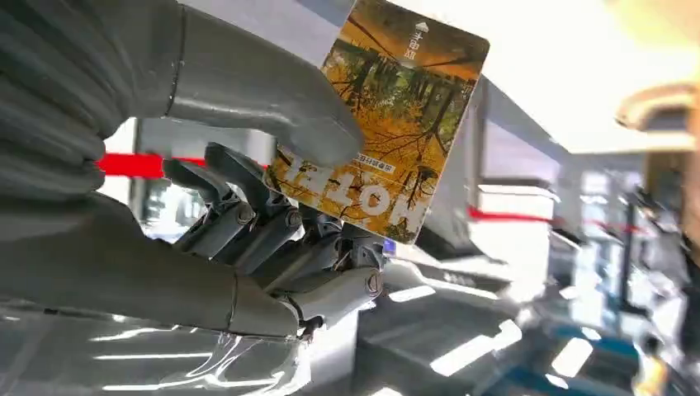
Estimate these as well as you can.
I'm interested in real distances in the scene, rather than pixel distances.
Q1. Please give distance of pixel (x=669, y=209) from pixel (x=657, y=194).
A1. Measured point to point, pixel (x=669, y=209) and pixel (x=657, y=194) are 0.09 m apart.

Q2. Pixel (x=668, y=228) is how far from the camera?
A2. The camera depth at pixel (x=668, y=228) is 1.48 m.

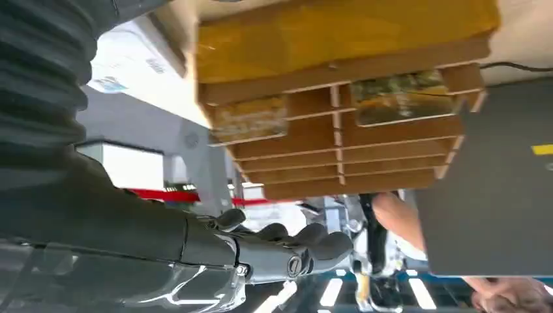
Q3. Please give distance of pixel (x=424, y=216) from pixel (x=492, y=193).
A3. Measured point to point, pixel (x=424, y=216) and pixel (x=492, y=193) are 0.08 m apart.

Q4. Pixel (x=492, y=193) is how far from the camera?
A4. The camera depth at pixel (x=492, y=193) is 0.33 m.

